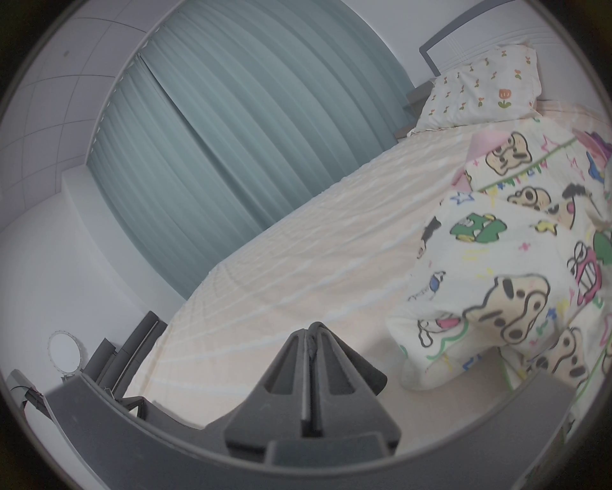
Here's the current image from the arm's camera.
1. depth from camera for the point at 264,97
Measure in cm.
90 cm.
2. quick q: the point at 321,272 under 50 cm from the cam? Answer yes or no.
Yes.
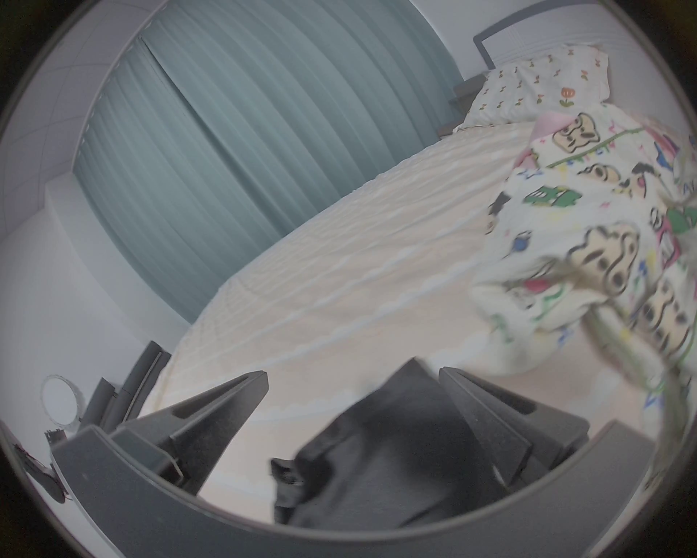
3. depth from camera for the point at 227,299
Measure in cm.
68 cm.
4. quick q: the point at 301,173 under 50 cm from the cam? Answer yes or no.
No.
